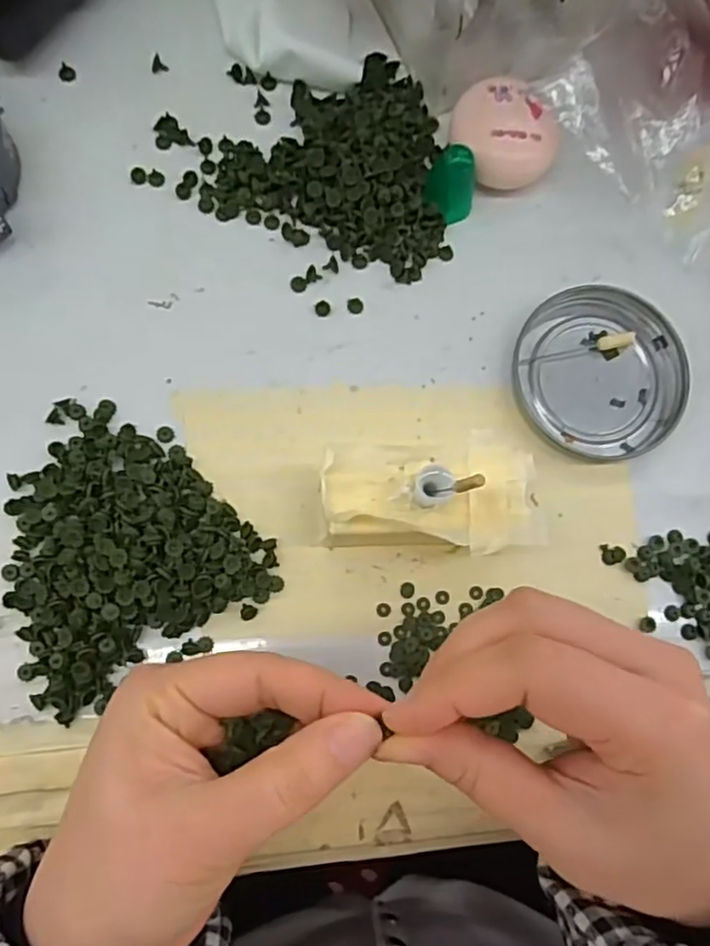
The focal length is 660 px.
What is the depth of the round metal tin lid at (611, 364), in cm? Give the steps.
Opposite edges: (510, 374), (690, 374)
True size: about 8.1 cm
Size in pixels = 690 - 510 = 180 px
Distance from the camera = focal length * true size / size in pixels = 660 * 8.1 / 180 = 29.7 cm
